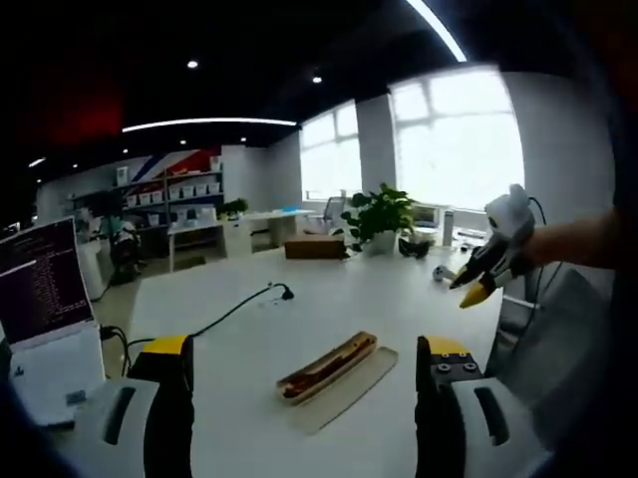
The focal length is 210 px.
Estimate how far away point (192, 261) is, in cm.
349.4
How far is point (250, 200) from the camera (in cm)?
584.0
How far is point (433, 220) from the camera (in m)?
1.806
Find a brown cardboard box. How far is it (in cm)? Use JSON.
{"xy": [311, 246], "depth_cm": 104.5}
